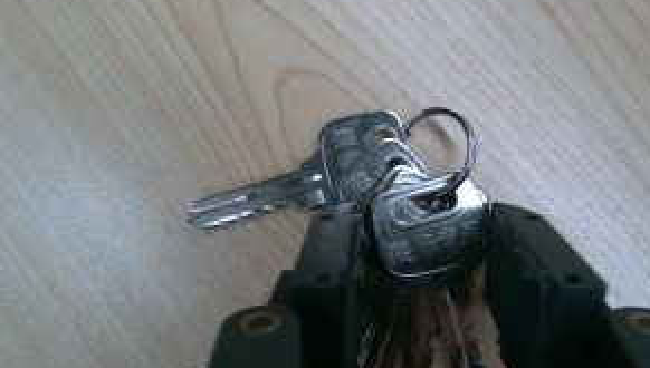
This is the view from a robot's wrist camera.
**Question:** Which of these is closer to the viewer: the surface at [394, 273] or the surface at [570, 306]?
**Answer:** The surface at [570, 306]

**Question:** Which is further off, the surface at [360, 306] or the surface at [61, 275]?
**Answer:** The surface at [61, 275]

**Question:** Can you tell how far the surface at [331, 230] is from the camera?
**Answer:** 8.3 cm

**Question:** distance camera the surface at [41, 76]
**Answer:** 12.5 cm

